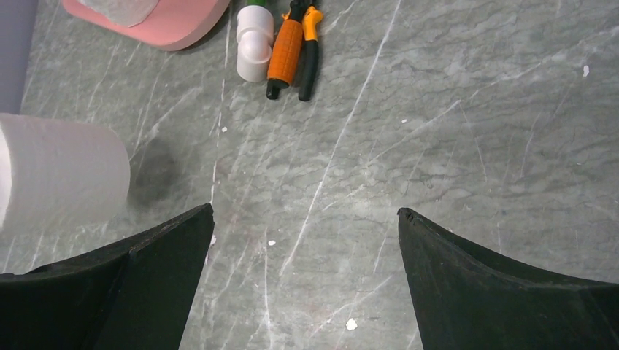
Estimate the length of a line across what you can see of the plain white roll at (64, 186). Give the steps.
Real span ~ 10.5 cm
Opposite edges: (64, 121), (64, 227)
Span in the image = 227 - 121 = 106 px
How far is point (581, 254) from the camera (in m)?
0.211
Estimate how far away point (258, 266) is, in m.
0.321
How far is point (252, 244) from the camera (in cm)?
32.8
